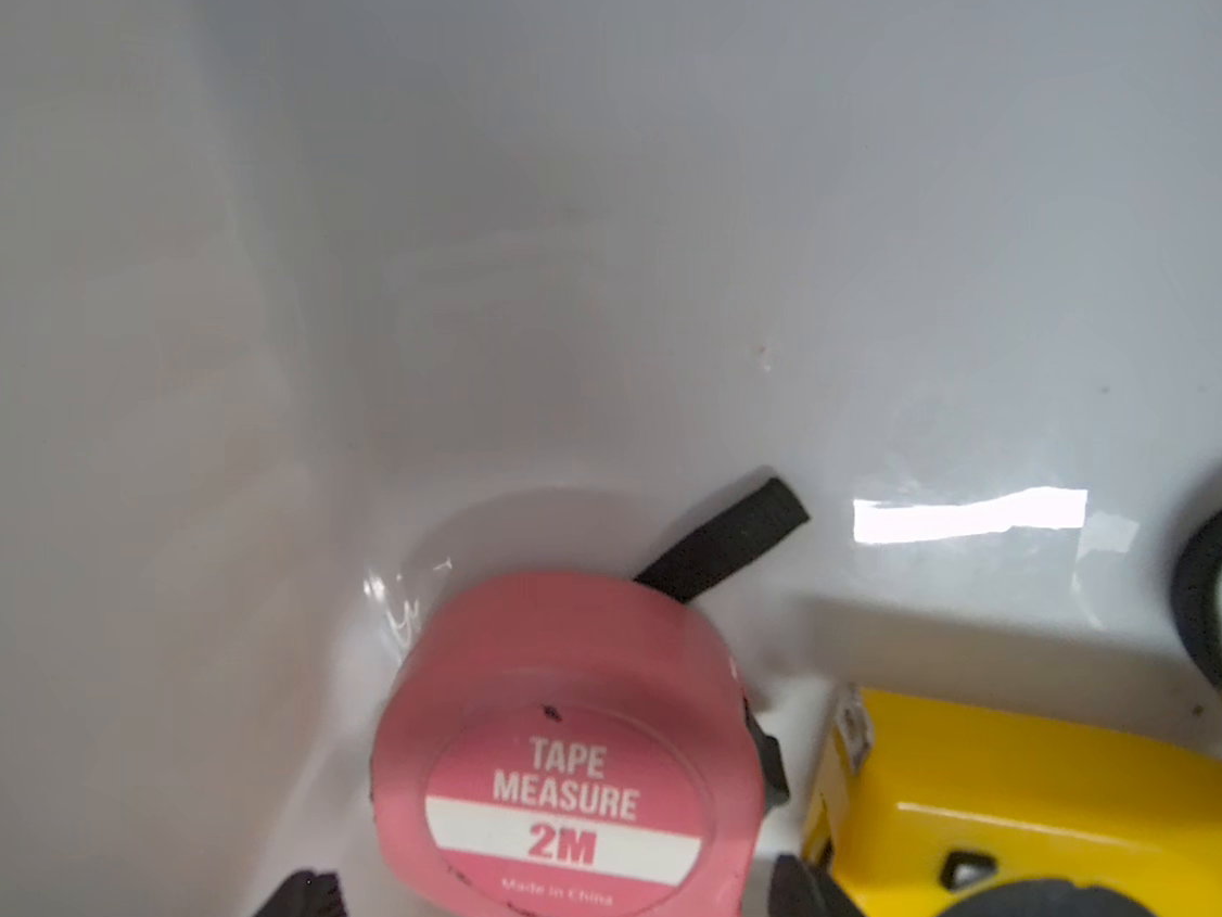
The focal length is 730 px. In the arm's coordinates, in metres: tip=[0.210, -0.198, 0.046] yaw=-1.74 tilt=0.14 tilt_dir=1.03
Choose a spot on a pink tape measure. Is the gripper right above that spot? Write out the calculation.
Pink tape measure: pixel (560, 769)
Spot straight below the gripper: (571, 827)
Gap right in the image ≈ -0.002 m
Gap up in the image ≈ 0.010 m
Image right, in the arm's axes = (cos(yaw), sin(yaw)) = (cos(-1.74), sin(-1.74)) = (-0.168, -0.986)
Image up, in the arm's axes = (-sin(yaw), cos(yaw)) = (0.986, -0.168)
Move = gap right × image right + gap up × image up = -0.002 × (-0.168, -0.986) + 0.010 × (0.986, -0.168) = (0.010, 0.000) m
Target = tip + move = (0.210, -0.198) + (0.010, 0.000) = (0.220, -0.198) m
Length of the move = √(0.010² + 0.000²) = 0.010 m
Lined up (within 0.02 m)? 0.010 < 0.02, so yes
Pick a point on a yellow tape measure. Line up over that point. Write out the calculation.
Yellow tape measure: pixel (1053, 884)
Spot straight below the gripper: (571, 827)
Gap right in the image ≈ 0.062 m
Gap up in the image ≈ 0.006 m (measured in the arm's xy plane; from this camera angle, the point appears below the landing spot)
Image right, in the arm's axes = (cos(yaw), sin(yaw)) = (cos(-1.74), sin(-1.74)) = (-0.168, -0.986)
Image up, in the arm's axes = (-sin(yaw), cos(yaw)) = (0.986, -0.168)
Move = gap right × image right + gap up × image up = 0.062 × (-0.168, -0.986) + 0.006 × (0.986, -0.168) = (-0.004, -0.062) m
Target = tip + move = (0.210, -0.198) + (-0.004, -0.062) = (0.206, -0.260) m
Length of the move = √((-0.004)² + (-0.062)²) = 0.062 m
Already lined up (within 0.02 m)? 0.062 ≥ 0.02, so no
